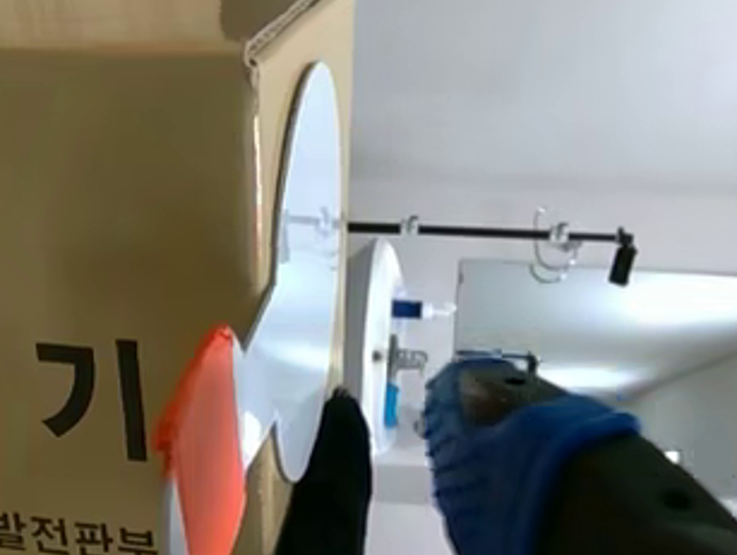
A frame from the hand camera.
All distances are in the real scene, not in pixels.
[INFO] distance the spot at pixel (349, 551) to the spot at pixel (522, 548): 0.2 ft
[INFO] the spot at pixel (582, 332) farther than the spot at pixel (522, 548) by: 9.4 ft
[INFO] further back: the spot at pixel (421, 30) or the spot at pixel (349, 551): the spot at pixel (421, 30)
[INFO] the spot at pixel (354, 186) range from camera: 8.7 ft
